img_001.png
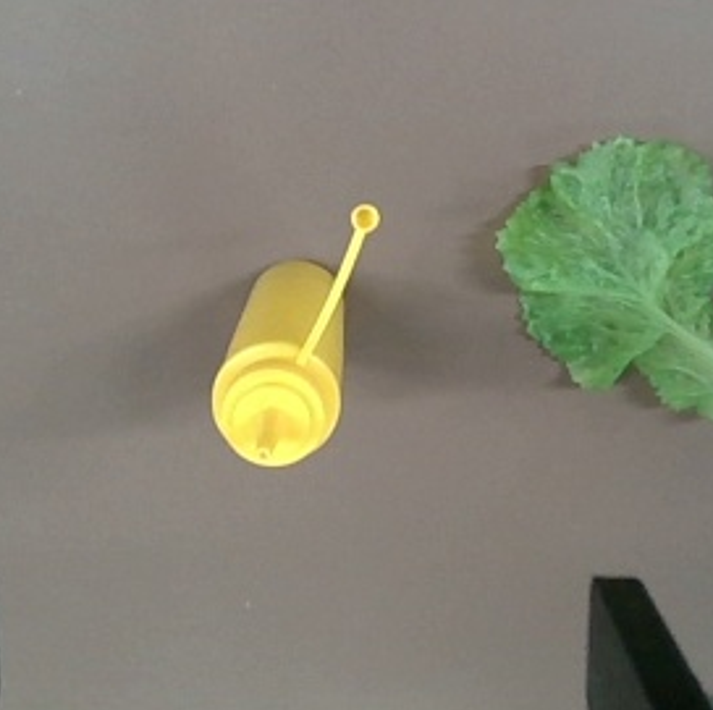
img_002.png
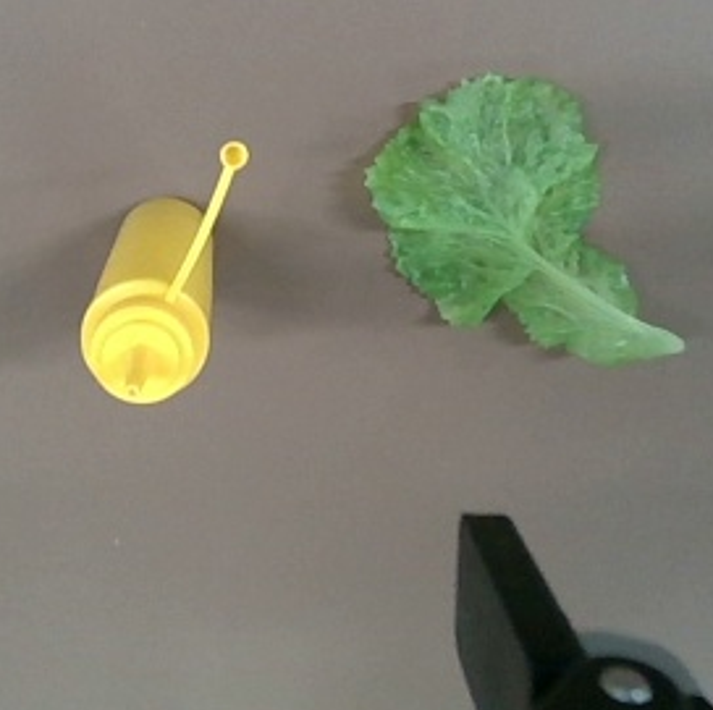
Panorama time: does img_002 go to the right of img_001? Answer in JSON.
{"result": "yes"}
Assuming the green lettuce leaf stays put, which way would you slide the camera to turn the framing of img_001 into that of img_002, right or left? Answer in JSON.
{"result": "right"}
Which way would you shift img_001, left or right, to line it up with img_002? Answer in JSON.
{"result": "left"}
